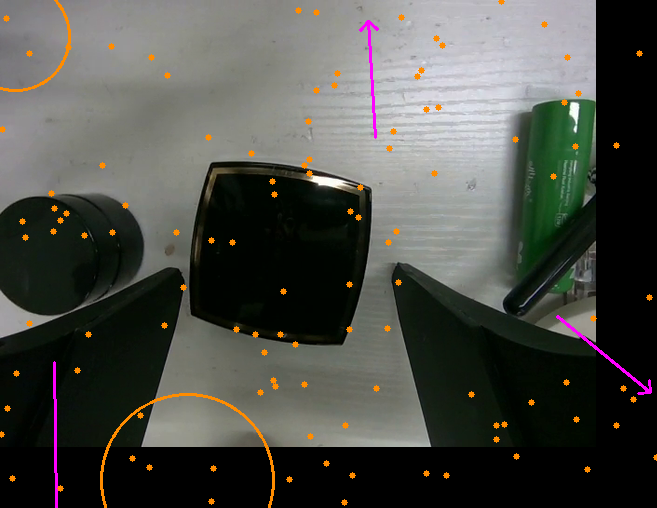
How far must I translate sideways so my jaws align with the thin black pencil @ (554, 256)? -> Right 9.0 centimeters
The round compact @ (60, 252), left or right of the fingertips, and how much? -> Left 8.2 centimeters
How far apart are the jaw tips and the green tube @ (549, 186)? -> About 10.2 centimeters
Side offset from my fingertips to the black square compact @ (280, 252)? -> Left 0.2 centimeters
